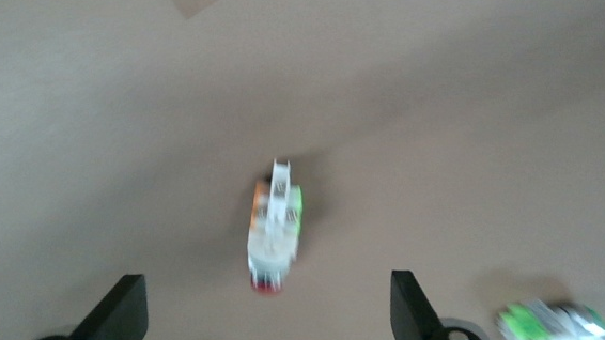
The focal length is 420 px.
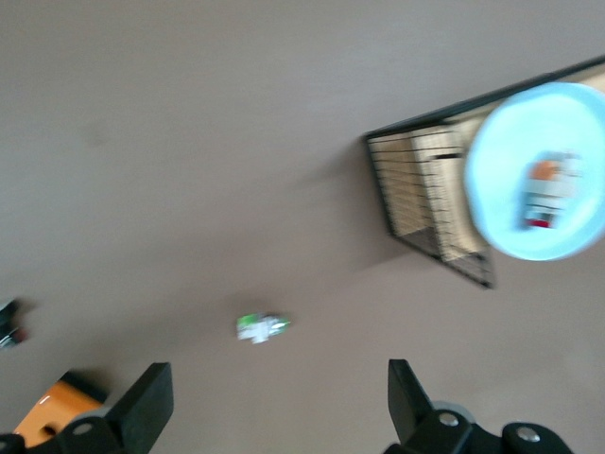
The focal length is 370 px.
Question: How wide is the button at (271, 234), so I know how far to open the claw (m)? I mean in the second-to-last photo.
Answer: 0.032

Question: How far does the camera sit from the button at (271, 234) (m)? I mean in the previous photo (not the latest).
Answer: 0.256

